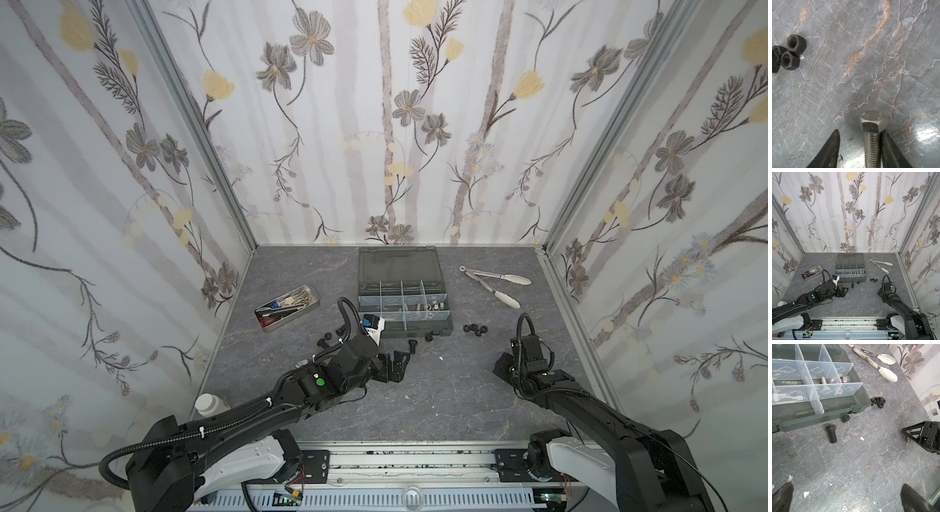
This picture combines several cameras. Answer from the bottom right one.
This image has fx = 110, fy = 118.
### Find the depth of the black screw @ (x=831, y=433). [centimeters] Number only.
25.1

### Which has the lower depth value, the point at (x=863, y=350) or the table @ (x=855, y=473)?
table @ (x=855, y=473)

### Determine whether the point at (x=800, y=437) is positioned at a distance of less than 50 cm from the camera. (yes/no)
yes

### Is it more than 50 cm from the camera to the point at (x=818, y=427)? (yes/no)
no

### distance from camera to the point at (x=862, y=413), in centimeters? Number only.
34.4

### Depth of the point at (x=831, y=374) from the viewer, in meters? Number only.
0.289

